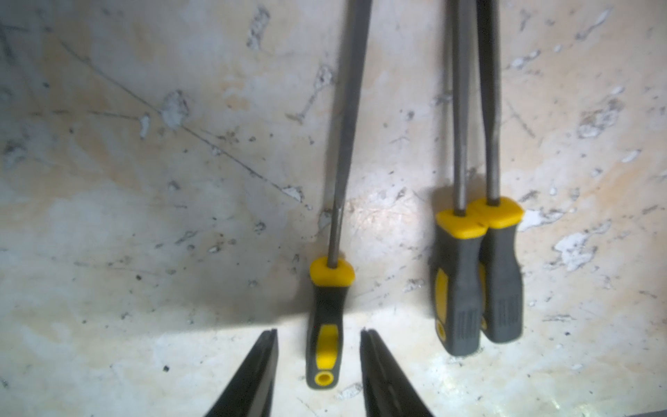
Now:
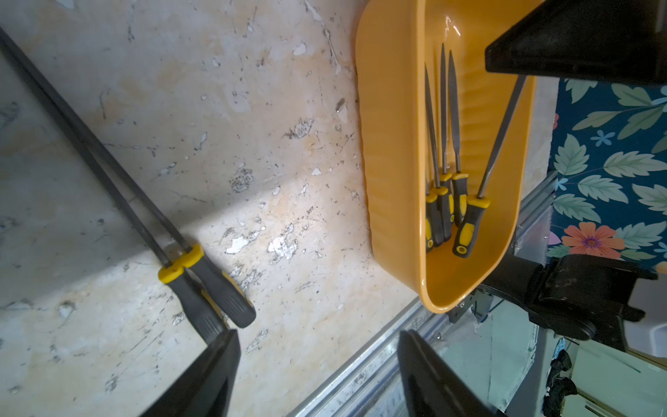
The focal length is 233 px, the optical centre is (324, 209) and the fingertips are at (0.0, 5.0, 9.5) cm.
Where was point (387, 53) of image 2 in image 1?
out of view
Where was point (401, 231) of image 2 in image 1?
out of view
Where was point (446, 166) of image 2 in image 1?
out of view
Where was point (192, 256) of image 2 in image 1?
[506, 215]
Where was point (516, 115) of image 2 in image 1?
out of view
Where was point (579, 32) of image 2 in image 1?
out of view
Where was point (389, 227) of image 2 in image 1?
out of view
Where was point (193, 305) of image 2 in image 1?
[466, 284]
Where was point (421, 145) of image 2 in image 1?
out of view
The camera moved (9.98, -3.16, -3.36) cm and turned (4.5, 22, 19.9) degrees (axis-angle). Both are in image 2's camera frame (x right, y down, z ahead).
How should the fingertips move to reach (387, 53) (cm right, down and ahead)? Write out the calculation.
In image 1: out of view, so can't triangulate
Depth ≈ 14.3 cm
Right of the camera ≈ 3.9 cm
Down from the camera ≈ -9.0 cm
Offset = (right, down, depth) - fingertips = (3.9, -9.0, 14.3) - (0.0, 5.0, 9.5) = (3.9, -14.0, 4.8) cm
If I closed now, would that point be between the fingertips? no
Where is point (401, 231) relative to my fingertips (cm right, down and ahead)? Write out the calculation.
In image 1: out of view, so can't triangulate
Depth ≈ 17.5 cm
Right of the camera = (x - centre x) × depth / focal length = (401 - 324) × 17.5 / 233 = 5.8 cm
Down from the camera = (y - centre y) × depth / focal length = (231 - 209) × 17.5 / 233 = 1.7 cm
Offset = (right, down, depth) - fingertips = (5.8, 1.7, 17.5) - (0.0, 5.0, 9.5) = (5.8, -3.3, 8.0) cm
If I closed now, would that point be between the fingertips? no
